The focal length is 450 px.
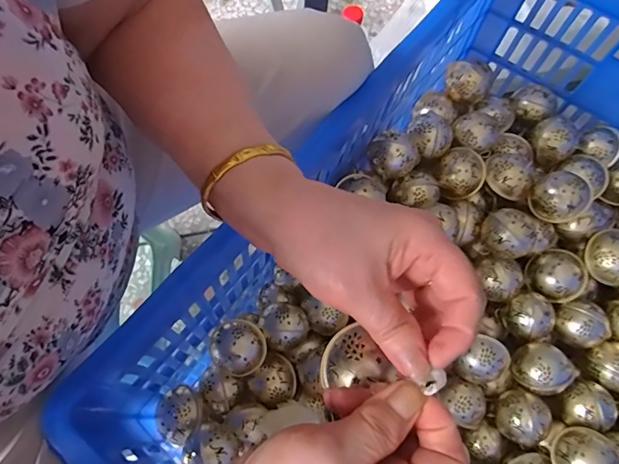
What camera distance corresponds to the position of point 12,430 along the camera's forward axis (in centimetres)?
28.5

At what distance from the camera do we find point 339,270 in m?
0.215

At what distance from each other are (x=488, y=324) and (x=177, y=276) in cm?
39.7

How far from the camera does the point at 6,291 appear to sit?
182 millimetres

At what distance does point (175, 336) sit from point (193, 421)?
0.125 metres

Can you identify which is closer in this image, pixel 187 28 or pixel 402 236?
pixel 402 236

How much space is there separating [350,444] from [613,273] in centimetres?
44.9

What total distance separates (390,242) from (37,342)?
0.662 feet

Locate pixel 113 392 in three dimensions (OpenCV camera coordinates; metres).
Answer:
(-0.157, 0.129, 0.353)

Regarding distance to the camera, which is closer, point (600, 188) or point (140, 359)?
point (140, 359)

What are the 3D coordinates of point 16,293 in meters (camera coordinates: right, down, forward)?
(-0.127, 0.027, 0.187)

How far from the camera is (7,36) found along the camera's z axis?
0.160 metres

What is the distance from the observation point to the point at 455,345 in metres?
0.218

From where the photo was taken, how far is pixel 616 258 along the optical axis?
51.2 centimetres

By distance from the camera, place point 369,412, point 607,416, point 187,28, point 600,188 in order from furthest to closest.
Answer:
point 600,188
point 607,416
point 187,28
point 369,412

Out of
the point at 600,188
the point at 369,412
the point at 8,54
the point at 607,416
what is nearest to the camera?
the point at 8,54

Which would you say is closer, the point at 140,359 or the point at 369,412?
the point at 369,412

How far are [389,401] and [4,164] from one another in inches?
7.62

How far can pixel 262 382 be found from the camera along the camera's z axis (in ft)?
1.614

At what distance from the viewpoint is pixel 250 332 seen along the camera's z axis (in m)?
0.483

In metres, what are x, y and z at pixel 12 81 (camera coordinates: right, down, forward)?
(-0.114, -0.058, 0.165)

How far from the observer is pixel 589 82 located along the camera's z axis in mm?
583
